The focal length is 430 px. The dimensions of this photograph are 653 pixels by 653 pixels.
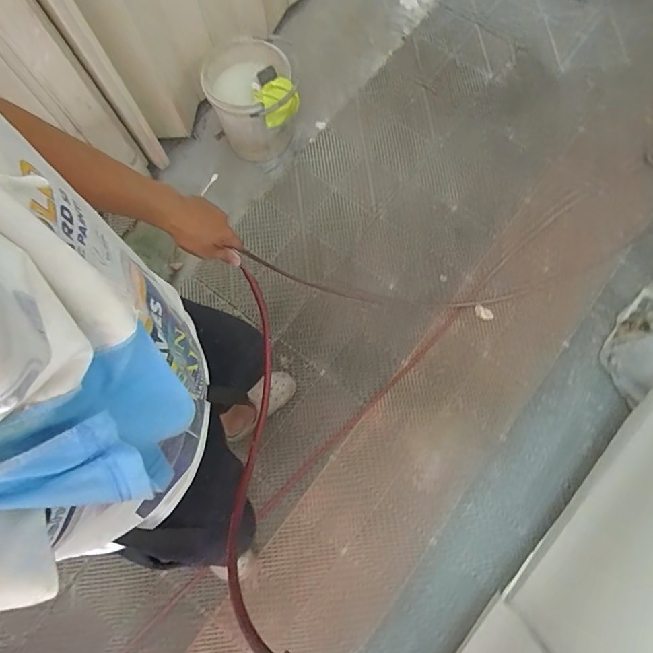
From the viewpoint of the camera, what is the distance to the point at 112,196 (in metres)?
0.545

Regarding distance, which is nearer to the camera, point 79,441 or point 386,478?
point 79,441

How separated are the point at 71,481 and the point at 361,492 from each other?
1.263 meters

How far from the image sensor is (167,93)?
4.616ft

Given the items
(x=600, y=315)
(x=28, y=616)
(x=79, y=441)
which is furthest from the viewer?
(x=600, y=315)

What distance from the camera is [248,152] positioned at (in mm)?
1600

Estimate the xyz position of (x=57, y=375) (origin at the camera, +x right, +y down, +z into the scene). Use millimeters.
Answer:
(-156, 29, 248)

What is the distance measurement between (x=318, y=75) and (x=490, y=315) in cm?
123.3

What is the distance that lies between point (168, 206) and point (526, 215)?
1.427m

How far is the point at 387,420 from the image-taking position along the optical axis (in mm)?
1435

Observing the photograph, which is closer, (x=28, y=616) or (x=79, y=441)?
(x=79, y=441)

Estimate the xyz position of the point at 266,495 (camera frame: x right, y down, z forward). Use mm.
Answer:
(-196, 548, 1386)

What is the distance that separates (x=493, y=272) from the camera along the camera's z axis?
1517mm

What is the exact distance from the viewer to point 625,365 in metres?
1.355

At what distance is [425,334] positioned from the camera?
1481 mm

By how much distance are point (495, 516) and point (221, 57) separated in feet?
5.762

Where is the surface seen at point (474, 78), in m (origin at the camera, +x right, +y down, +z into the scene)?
(0.589, -0.989, 1.699)

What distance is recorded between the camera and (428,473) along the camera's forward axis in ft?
4.557

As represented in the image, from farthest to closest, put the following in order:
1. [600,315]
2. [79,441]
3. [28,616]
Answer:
[600,315], [28,616], [79,441]

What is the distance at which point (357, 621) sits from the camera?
1267 millimetres

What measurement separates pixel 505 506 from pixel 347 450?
523 millimetres

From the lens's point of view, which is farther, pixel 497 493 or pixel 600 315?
pixel 600 315

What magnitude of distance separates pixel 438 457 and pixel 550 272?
769 mm
